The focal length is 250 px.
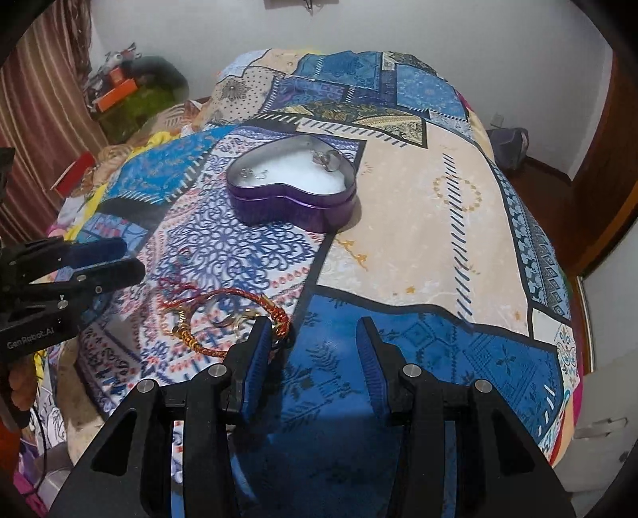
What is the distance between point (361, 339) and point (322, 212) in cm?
9.3

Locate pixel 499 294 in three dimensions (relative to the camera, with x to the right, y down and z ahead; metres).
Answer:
(0.139, 0.023, 0.140)

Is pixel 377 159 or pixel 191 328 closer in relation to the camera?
pixel 191 328

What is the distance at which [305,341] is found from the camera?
0.124m

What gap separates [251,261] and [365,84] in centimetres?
65.8

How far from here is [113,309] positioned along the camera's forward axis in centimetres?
15.3

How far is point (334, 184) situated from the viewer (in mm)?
177

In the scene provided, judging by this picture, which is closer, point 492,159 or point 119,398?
point 119,398

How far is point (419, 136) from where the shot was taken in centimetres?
26.6

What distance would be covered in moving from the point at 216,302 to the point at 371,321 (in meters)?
0.096

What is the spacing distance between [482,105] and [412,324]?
1.679 metres

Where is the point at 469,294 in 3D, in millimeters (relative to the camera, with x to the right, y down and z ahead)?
(108, 21, 142)

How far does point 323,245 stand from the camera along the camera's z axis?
6.68 inches

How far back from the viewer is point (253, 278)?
0.156 meters

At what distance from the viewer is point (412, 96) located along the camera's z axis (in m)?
0.503

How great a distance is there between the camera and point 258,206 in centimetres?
17.2
